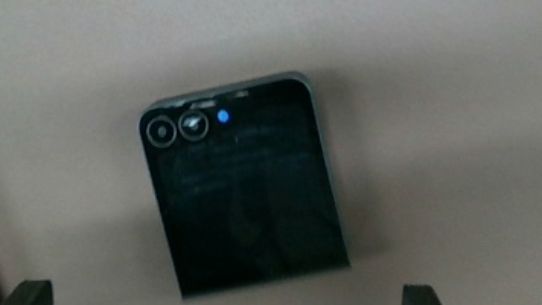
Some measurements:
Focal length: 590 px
Q: At which pixel can you see a small black phone, and how far away, in centimetres? (Use 'missing' if it's out of view.)
A: x=247, y=189, 23 centimeters
